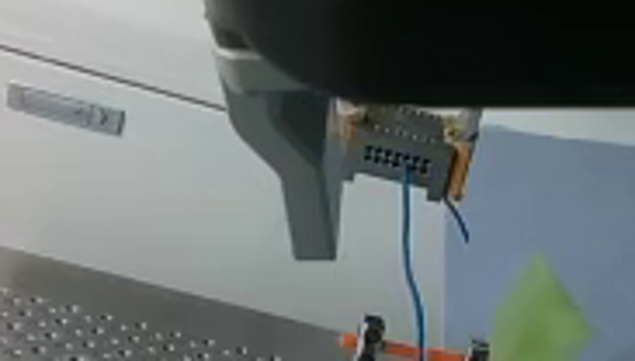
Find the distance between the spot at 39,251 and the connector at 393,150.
0.813 m

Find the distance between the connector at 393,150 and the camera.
0.439 m

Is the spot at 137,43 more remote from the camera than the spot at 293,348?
yes

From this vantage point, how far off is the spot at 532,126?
1.231 m

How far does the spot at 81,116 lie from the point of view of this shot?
1.140 m

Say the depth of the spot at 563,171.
1.075 m

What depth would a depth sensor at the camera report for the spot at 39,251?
1.178 m

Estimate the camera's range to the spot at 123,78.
1.128 m

